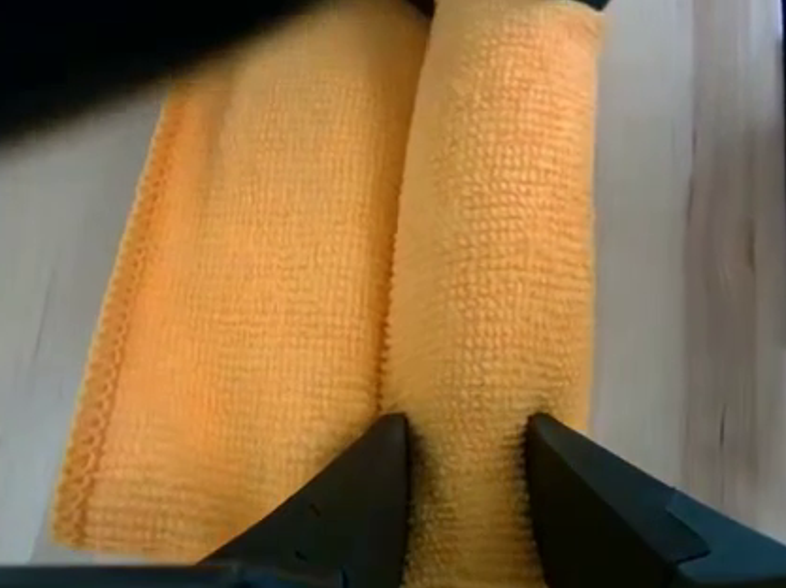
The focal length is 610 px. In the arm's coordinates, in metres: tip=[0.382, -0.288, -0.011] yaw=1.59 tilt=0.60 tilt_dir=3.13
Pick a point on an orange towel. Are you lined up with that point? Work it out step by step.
Orange towel: at (319, 304)
Spot straight below the gripper: (459, 444)
Error right in the picture ≈ -0.025 m
Error up in the picture ≈ 0.024 m
Picture right, in the arm's axes = (cos(yaw), sin(yaw)) = (cos(1.59), sin(1.59)) = (-0.019, 1.000)
Picture up, in the arm's axes = (-sin(yaw), cos(yaw)) = (-1.000, -0.019)
Move = error right × picture right + error up × picture up = -0.025 × (-0.019, 1.000) + 0.024 × (-1.000, -0.019) = (-0.024, -0.025) m
Target = tip + move = (0.382, -0.288) + (-0.024, -0.025) = (0.358, -0.313) m
Distance to move = √((-0.024)² + (-0.025)²) = 0.035 m
Lined up (within 0.02 m)? 0.035 ≥ 0.02, so no
